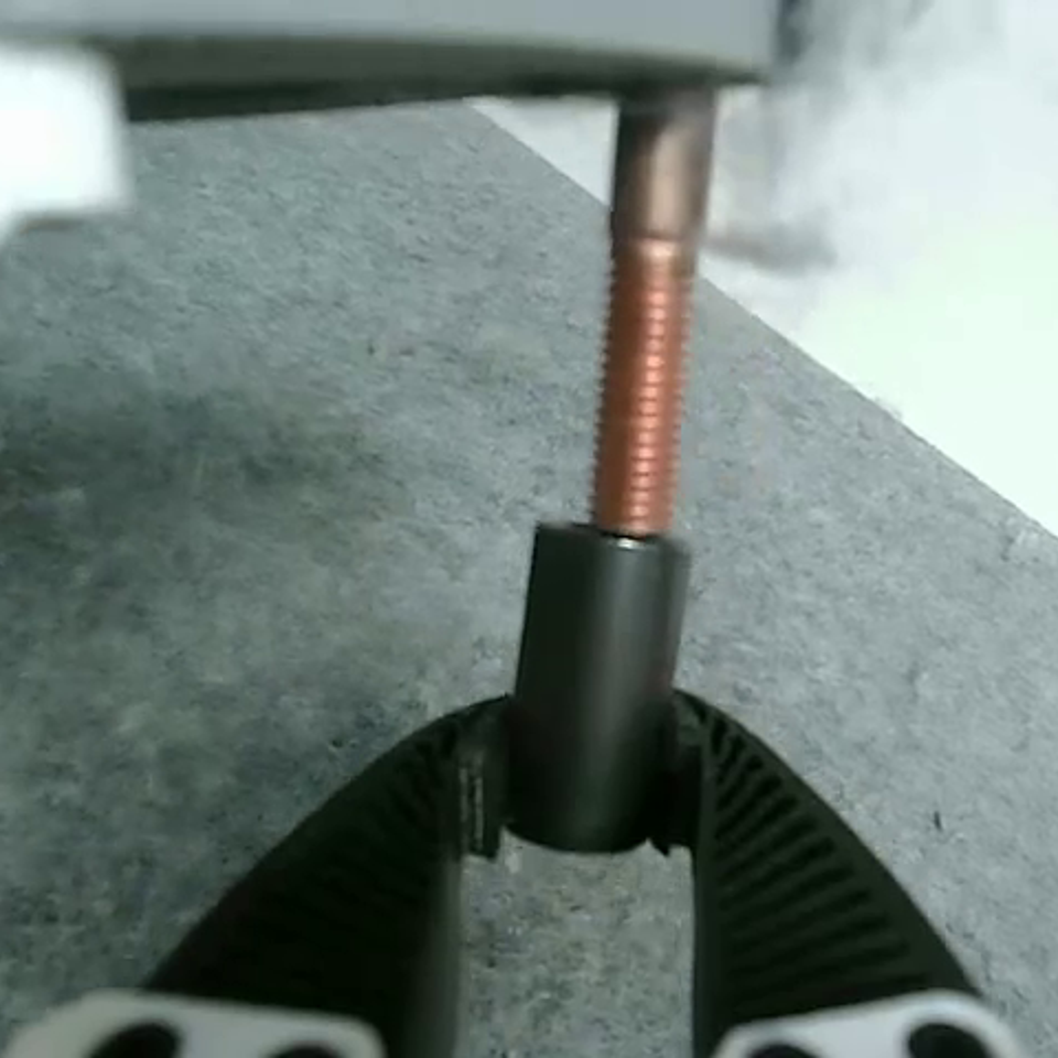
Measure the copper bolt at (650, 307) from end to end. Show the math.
Actual size ≈ 5.0 cm
Edge pixels: (633, 534), (668, 92)
Size in the image = sqrt((668 - 633)^2 + (534 - 92)^2) = 443 px
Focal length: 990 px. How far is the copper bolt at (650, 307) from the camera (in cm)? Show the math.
Depth = focal length * actual size / size in the image = 990 * 5.0 / 443 = 11.2 cm
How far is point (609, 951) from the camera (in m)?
0.213
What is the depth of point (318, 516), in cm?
27.8
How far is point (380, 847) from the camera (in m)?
0.095
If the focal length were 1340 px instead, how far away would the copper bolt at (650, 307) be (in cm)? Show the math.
Depth = focal length * actual size / size in the image = 1340 * 5.0 / 443 = 15.1 cm
